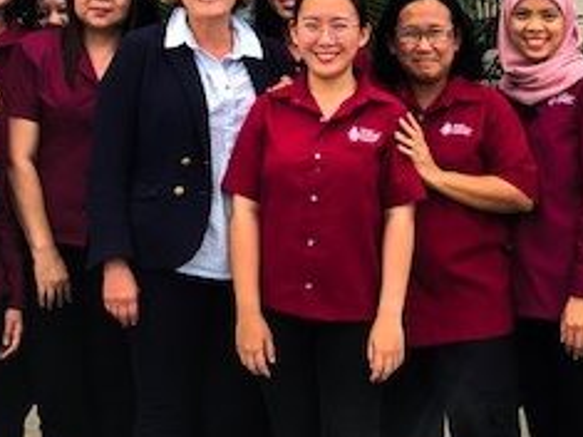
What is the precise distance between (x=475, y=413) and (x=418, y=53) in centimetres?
101

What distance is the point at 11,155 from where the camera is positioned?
3.68m

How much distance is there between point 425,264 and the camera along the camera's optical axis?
3340 millimetres

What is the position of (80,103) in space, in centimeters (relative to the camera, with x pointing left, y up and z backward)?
(62, 34, -366)

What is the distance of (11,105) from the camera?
3.70 metres

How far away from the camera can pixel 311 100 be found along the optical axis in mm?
3249

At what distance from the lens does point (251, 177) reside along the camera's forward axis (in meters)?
3.27

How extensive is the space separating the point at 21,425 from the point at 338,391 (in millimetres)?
1364

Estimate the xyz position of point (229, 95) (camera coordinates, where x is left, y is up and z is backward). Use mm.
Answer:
(176, 355, -3525)

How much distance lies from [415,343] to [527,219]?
474mm

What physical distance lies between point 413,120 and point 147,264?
0.85 meters

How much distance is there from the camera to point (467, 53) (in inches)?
139

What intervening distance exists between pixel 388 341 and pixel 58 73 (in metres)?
1.33

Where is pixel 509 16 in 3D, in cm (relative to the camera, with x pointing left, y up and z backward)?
(-63, 58, -342)

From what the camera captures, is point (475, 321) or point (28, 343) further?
point (28, 343)

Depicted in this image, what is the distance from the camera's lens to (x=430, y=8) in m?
3.32

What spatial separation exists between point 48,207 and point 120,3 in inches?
25.7

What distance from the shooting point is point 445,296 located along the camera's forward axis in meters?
3.32

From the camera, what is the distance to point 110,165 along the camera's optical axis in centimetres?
347
